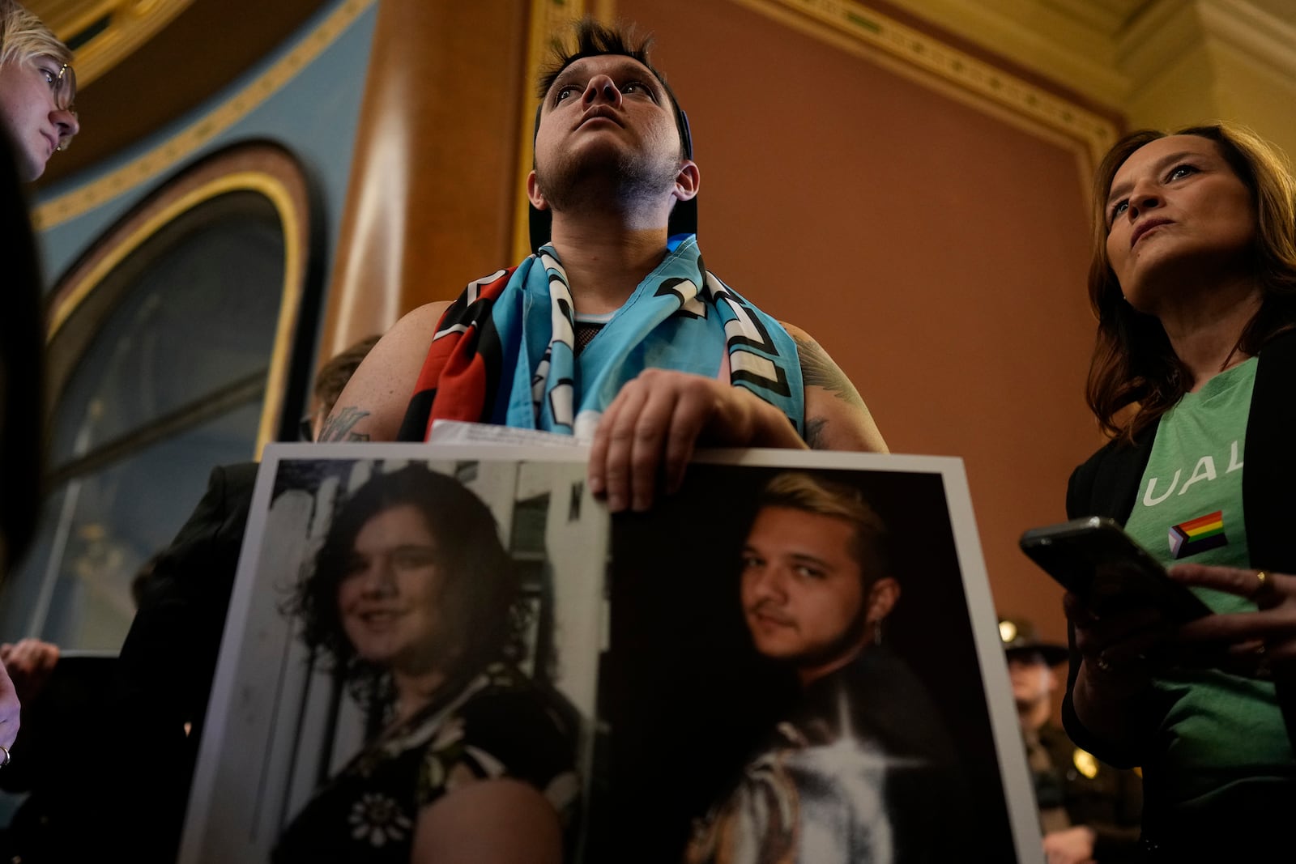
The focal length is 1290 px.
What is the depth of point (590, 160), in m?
1.15
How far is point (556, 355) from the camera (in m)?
1.01
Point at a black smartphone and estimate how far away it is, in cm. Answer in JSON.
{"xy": [1108, 568], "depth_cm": 87.6}
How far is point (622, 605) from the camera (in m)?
0.78
